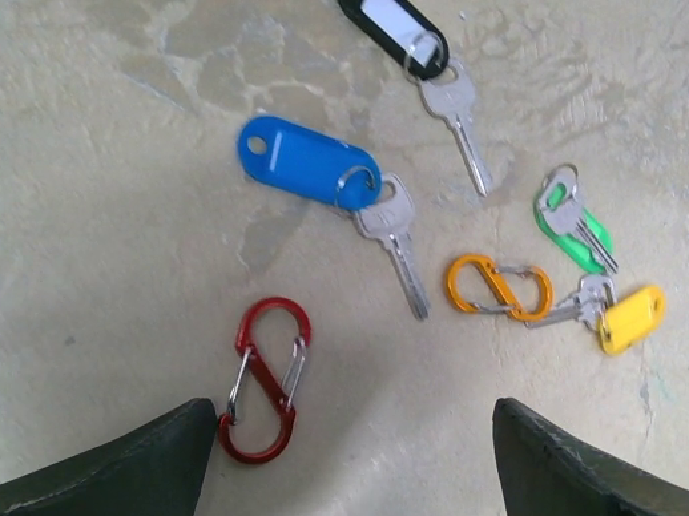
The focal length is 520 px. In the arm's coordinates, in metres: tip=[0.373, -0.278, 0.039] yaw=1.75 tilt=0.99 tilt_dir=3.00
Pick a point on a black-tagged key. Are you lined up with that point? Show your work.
Black-tagged key: pixel (395, 25)
Going straight down, the gripper lands at: (322, 405)
Offset right in the image: about 0.022 m
Offset up in the image: about 0.134 m
Image right, in the arm's axes = (cos(yaw), sin(yaw)) = (cos(1.75), sin(1.75)) = (-0.178, 0.984)
Image up, in the arm's axes = (-sin(yaw), cos(yaw)) = (-0.984, -0.178)
Move = offset right * image right + offset up * image up = 0.022 * (-0.178, 0.984) + 0.134 * (-0.984, -0.178) = (-0.136, -0.002) m
Target = tip + move = (0.373, -0.278) + (-0.136, -0.002) = (0.237, -0.280) m
Length of the move = sqrt((-0.136)^2 + (-0.002)^2) = 0.136 m
Lined up (within 0.02 m)? 0.136 >= 0.02, so no
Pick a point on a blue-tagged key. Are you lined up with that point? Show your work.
Blue-tagged key: pixel (283, 153)
Going straight down, the gripper lands at: (322, 405)
Offset right in the image: about -0.016 m
Offset up in the image: about 0.079 m
Image right, in the arm's axes = (cos(yaw), sin(yaw)) = (cos(1.75), sin(1.75)) = (-0.178, 0.984)
Image up, in the arm's axes = (-sin(yaw), cos(yaw)) = (-0.984, -0.178)
Move = offset right * image right + offset up * image up = -0.016 * (-0.178, 0.984) + 0.079 * (-0.984, -0.178) = (-0.075, -0.030) m
Target = tip + move = (0.373, -0.278) + (-0.075, -0.030) = (0.298, -0.308) m
Length of the move = sqrt((-0.075)^2 + (-0.030)^2) = 0.081 m
Lined up (within 0.02 m)? 0.081 >= 0.02, so no
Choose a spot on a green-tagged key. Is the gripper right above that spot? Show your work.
Green-tagged key: pixel (564, 220)
Going straight down, the gripper lands at: (322, 405)
Offset right in the image: about 0.105 m
Offset up in the image: about 0.074 m
Image right, in the arm's axes = (cos(yaw), sin(yaw)) = (cos(1.75), sin(1.75)) = (-0.178, 0.984)
Image up, in the arm's axes = (-sin(yaw), cos(yaw)) = (-0.984, -0.178)
Move = offset right * image right + offset up * image up = 0.105 * (-0.178, 0.984) + 0.074 * (-0.984, -0.178) = (-0.092, 0.090) m
Target = tip + move = (0.373, -0.278) + (-0.092, 0.090) = (0.281, -0.188) m
Length of the move = sqrt((-0.092)^2 + 0.090^2) = 0.129 m
Lined up (within 0.02 m)? 0.129 >= 0.02, so no
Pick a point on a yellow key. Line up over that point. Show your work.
Yellow key: pixel (629, 319)
Going straight down, the gripper lands at: (322, 405)
Offset right in the image: about 0.144 m
Offset up in the image: about 0.034 m
Image right, in the arm's axes = (cos(yaw), sin(yaw)) = (cos(1.75), sin(1.75)) = (-0.178, 0.984)
Image up, in the arm's axes = (-sin(yaw), cos(yaw)) = (-0.984, -0.178)
Move = offset right * image right + offset up * image up = 0.144 * (-0.178, 0.984) + 0.034 * (-0.984, -0.178) = (-0.059, 0.136) m
Target = tip + move = (0.373, -0.278) + (-0.059, 0.136) = (0.314, -0.142) m
Length of the move = sqrt((-0.059)^2 + 0.136^2) = 0.148 m
Lined up before the move (within 0.02 m)? 0.148 >= 0.02, so no
